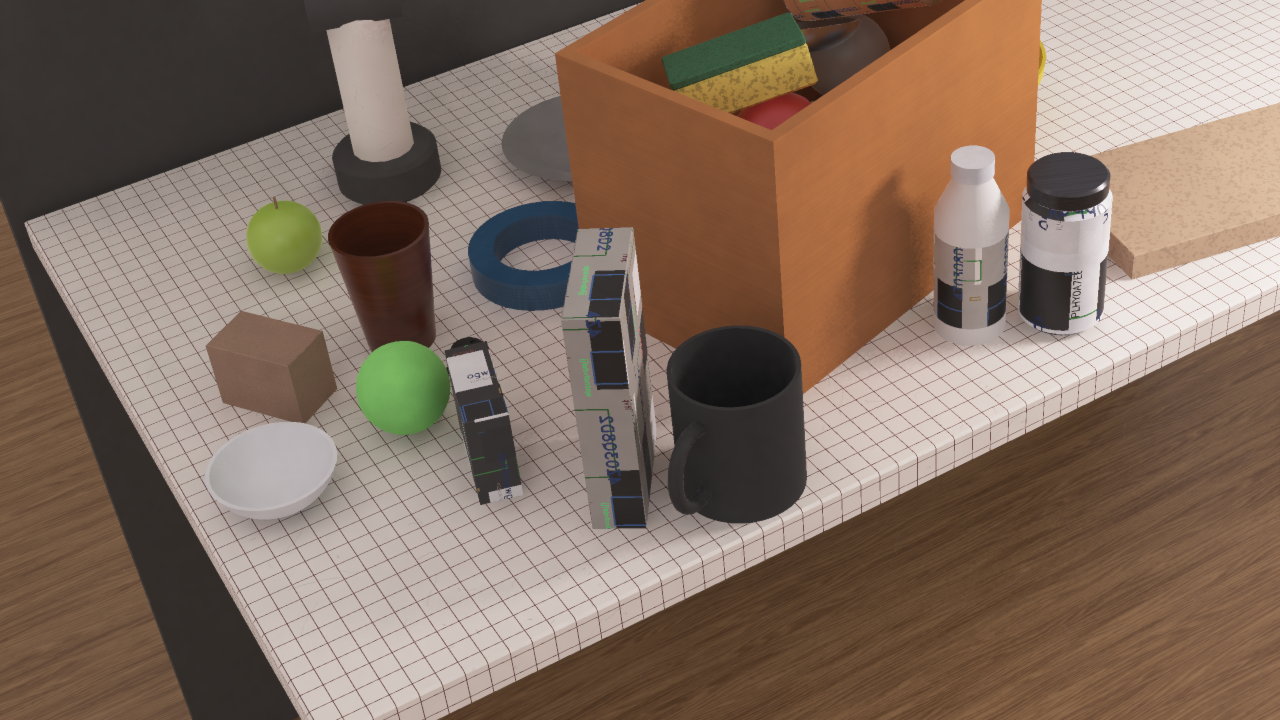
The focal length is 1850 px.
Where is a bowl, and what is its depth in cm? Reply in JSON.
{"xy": [272, 470], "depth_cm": 130.5}
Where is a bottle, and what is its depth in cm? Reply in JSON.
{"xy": [970, 251], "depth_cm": 129.5}
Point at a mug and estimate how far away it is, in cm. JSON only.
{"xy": [736, 442], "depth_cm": 118.0}
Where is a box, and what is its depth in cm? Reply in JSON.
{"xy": [272, 367], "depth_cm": 132.1}
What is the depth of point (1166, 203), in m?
1.42
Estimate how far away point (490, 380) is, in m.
1.25
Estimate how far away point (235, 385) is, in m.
1.35
